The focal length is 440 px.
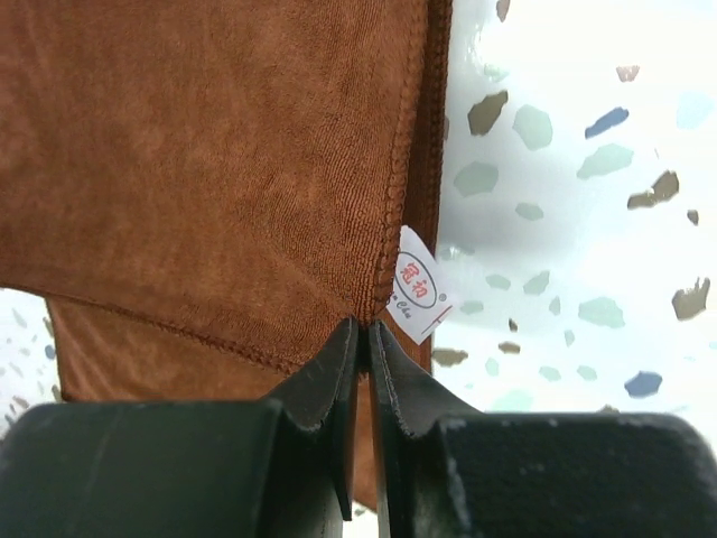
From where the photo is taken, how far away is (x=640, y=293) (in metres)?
0.19

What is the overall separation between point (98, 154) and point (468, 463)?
314mm

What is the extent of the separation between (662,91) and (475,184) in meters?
0.07

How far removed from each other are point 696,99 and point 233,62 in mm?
199

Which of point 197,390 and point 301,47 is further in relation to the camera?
point 197,390

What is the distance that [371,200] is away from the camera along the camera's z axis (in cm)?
16.6

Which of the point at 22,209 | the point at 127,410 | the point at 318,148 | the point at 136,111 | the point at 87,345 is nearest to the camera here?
the point at 127,410

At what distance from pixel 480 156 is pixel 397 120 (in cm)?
4.4

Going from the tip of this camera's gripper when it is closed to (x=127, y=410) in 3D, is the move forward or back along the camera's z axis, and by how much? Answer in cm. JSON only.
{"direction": "back", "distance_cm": 11.5}

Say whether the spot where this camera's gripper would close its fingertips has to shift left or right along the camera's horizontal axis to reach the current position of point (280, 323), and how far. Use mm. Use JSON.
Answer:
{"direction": "left", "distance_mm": 36}

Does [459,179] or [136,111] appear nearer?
[459,179]

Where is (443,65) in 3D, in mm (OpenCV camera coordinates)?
(31, -86, 179)

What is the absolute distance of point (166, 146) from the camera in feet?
0.82

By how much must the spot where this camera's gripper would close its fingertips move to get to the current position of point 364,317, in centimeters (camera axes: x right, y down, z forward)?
(0.0, -0.4, 0.1)

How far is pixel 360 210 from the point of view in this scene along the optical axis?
0.17 m

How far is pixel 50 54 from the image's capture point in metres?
0.26

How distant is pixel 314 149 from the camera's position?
197mm

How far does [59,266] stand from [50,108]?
0.340ft

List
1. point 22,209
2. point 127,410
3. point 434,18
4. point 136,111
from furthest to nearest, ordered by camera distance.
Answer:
point 22,209 > point 136,111 > point 434,18 > point 127,410

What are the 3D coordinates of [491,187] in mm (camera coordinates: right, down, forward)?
(55, -39, 194)

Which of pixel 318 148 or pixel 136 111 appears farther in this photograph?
pixel 136 111

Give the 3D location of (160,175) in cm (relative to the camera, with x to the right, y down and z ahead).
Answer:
(-12.2, -5.9, 25.8)

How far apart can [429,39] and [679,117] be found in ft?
0.32

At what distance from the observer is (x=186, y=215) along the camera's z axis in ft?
0.83

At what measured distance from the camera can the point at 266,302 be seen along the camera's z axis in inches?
7.84

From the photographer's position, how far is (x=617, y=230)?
182 mm

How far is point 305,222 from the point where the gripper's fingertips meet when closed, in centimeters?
6.4
